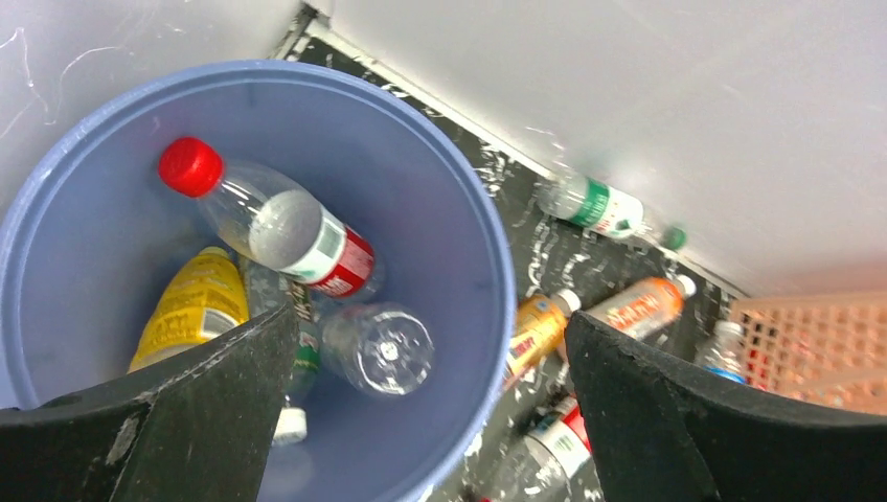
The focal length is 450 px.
Input: If you cut the picture in two and binned the half with the yellow bottle located at [201, 307], which half, right or left, did you bin?
A. right
B. left
Output: B. left
Input: Suppose the photo is turned upside down. Does the yellow bottle located at [201, 307] end up nearer the bottom than the plastic bottle located at [269, 219]?
A. yes
B. no
Output: B. no
